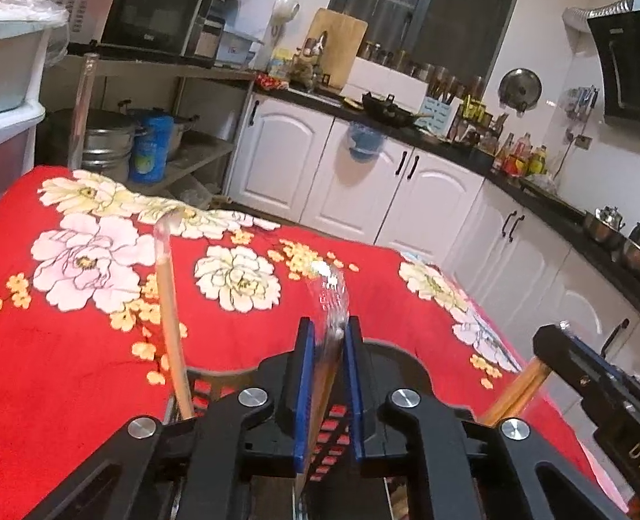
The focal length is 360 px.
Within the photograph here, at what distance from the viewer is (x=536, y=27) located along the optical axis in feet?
5.505

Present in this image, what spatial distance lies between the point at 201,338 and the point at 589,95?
236.0 centimetres

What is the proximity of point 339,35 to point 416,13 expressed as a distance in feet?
1.899

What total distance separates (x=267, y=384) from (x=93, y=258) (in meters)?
0.358

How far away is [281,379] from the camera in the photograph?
93 mm

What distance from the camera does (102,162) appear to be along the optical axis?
0.654 metres

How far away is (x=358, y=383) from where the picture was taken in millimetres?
88

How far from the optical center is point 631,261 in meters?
0.680

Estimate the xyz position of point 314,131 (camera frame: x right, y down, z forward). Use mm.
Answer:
(-28, -612, 1629)

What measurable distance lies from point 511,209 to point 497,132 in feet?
2.915

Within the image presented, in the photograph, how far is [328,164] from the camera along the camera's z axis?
1701 millimetres

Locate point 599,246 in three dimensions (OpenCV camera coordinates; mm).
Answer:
(846, -32, 839)

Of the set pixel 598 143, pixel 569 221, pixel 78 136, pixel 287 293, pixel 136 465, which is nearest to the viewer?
pixel 136 465

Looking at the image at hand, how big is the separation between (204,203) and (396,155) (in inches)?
36.39

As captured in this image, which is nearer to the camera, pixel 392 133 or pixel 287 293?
pixel 287 293

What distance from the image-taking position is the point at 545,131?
6.343 feet

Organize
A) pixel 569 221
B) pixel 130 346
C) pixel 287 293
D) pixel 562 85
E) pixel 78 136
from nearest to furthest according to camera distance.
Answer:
1. pixel 130 346
2. pixel 287 293
3. pixel 78 136
4. pixel 569 221
5. pixel 562 85

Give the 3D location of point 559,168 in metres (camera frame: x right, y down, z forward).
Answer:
(1.439, -0.536, 1.745)

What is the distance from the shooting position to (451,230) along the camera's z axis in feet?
5.931

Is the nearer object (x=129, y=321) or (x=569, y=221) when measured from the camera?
(x=129, y=321)

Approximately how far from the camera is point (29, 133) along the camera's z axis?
0.451m

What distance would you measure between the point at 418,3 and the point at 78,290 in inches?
97.30

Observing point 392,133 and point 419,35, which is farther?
point 419,35
